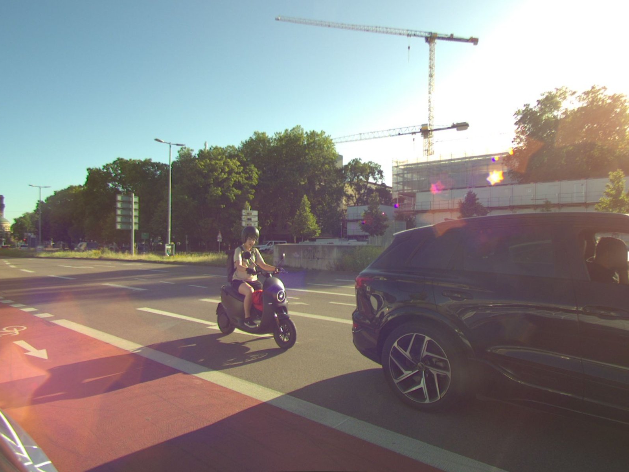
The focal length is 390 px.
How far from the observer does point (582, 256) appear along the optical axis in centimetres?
278

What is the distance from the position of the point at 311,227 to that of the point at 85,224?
57.9 meters

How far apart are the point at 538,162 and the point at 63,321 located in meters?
60.2

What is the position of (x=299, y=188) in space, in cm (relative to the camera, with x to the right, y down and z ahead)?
(-292, -914, 7794)

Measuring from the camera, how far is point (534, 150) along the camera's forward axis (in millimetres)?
52077

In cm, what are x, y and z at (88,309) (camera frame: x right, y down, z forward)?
(-506, 159, 889)

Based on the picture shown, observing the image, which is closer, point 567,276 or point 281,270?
point 567,276

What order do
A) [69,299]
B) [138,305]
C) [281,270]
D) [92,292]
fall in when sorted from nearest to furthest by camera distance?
1. [281,270]
2. [138,305]
3. [69,299]
4. [92,292]

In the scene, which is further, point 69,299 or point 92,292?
point 92,292

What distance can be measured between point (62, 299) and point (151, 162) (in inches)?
2947

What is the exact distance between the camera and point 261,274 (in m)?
5.44

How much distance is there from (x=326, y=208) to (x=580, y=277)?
77.4m

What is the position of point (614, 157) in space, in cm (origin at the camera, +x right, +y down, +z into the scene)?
(3990, -1020, 5147)

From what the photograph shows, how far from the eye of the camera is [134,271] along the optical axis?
20.2 metres

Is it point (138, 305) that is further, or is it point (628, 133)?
point (628, 133)

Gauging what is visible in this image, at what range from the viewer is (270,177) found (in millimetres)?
77778

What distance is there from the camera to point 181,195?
2489 inches

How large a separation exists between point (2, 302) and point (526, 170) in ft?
207

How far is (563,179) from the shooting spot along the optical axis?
4294 centimetres

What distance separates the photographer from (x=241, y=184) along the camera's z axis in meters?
66.3

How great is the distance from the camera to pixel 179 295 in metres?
10.7

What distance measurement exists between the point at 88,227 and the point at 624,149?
8761 cm

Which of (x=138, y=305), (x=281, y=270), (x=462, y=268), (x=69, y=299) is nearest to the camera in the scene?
(x=462, y=268)
